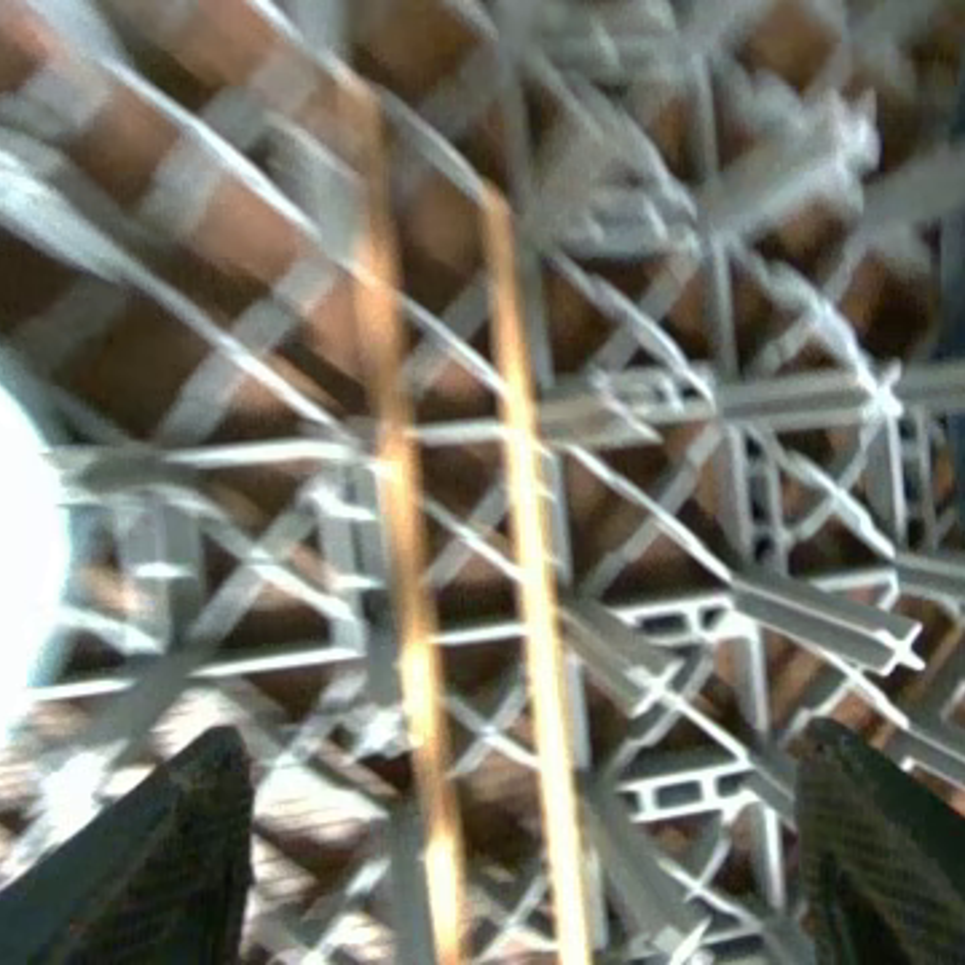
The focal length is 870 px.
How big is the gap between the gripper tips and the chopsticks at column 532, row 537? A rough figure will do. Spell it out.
fifteen centimetres
